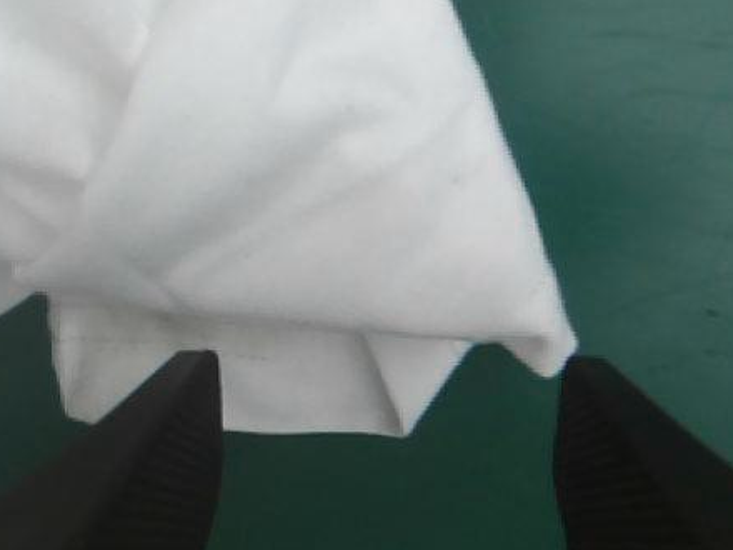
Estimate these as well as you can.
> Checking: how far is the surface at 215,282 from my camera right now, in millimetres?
134
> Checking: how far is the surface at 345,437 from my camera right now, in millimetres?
176
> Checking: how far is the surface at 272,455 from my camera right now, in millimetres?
179
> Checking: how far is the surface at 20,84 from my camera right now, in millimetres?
128
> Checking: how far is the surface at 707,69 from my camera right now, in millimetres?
140
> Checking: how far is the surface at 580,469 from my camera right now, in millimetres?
112
